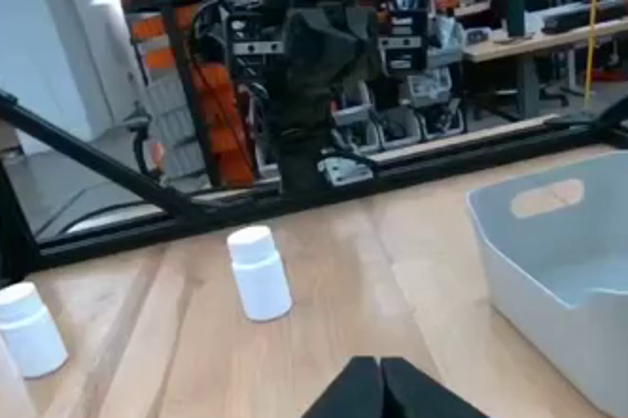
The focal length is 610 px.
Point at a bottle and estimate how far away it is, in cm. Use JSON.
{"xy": [260, 271], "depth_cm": 48.7}
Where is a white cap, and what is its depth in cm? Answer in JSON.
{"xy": [16, 301], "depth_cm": 47.7}
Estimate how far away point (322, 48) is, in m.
0.503
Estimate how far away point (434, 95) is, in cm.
228.5
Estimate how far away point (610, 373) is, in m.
0.300
